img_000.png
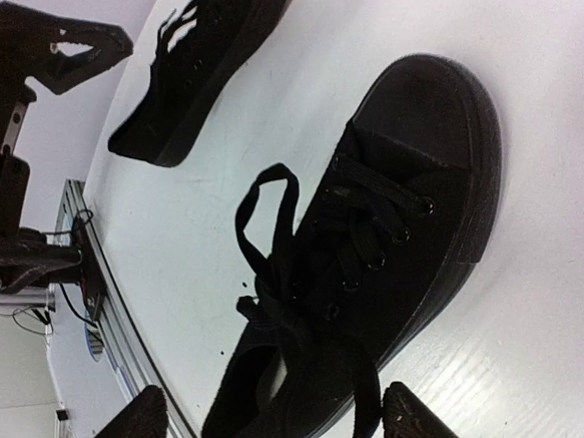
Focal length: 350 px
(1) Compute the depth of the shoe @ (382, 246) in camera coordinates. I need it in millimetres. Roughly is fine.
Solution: around 152 millimeters
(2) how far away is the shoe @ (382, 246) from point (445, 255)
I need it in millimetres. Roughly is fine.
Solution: around 28 millimeters
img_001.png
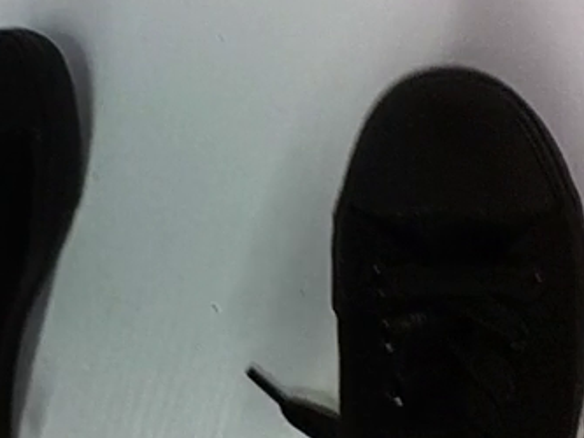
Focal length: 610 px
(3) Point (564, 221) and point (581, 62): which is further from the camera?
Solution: point (581, 62)
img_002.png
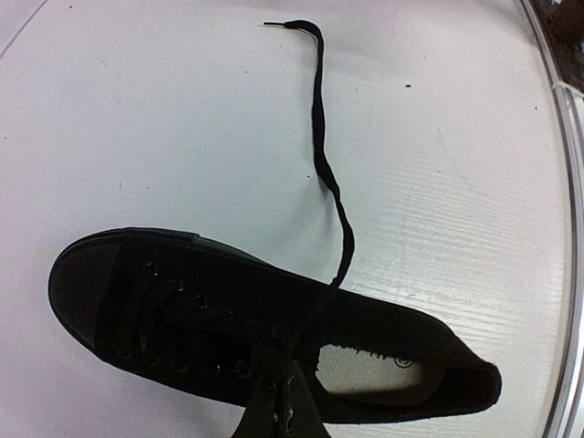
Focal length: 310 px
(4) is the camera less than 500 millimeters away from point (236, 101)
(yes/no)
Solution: yes
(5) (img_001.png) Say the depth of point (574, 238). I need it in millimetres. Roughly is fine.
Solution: around 171 millimeters
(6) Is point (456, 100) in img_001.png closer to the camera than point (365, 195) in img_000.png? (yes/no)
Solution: no
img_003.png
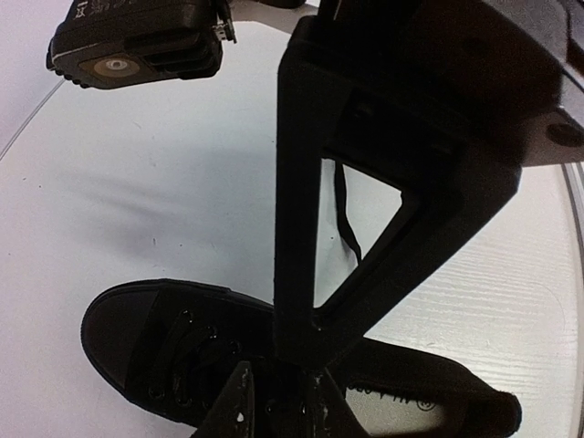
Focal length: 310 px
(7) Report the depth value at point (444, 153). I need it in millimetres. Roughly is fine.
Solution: around 64 millimeters
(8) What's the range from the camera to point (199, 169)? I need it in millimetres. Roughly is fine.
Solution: around 266 millimeters
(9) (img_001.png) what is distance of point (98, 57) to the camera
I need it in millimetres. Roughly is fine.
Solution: around 265 millimeters
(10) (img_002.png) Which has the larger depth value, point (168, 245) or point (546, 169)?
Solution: point (546, 169)
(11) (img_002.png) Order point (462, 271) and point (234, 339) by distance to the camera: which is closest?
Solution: point (234, 339)
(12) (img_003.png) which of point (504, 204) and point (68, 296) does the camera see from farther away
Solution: point (68, 296)
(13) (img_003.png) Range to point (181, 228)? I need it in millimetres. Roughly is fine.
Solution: around 237 millimeters
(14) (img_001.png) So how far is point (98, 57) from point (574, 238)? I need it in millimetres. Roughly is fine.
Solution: around 214 millimeters
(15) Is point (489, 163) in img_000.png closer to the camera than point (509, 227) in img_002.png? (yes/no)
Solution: yes
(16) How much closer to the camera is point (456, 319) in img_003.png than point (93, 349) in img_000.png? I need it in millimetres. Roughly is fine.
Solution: 274 millimeters
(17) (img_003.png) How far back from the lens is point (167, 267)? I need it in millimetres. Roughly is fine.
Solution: around 221 millimeters
